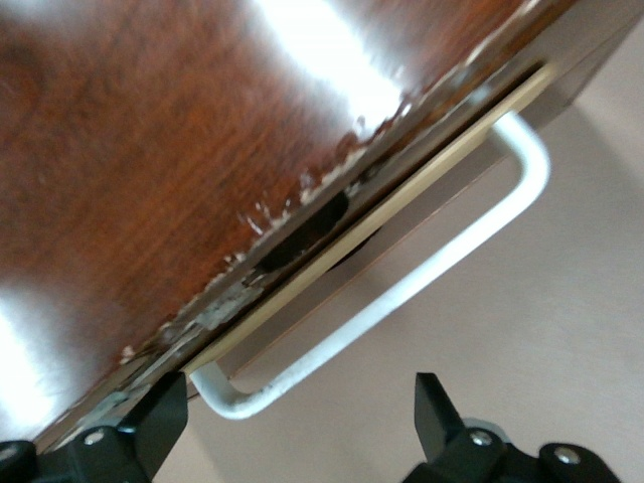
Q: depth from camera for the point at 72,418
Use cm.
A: About 12.6 cm.
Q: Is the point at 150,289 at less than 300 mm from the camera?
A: Yes.
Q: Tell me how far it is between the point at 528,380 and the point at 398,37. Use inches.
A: About 10.2 in.
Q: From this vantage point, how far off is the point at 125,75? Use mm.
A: About 120 mm.
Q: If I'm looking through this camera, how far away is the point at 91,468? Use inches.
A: About 3.5 in.
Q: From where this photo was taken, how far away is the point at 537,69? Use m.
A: About 0.131 m.
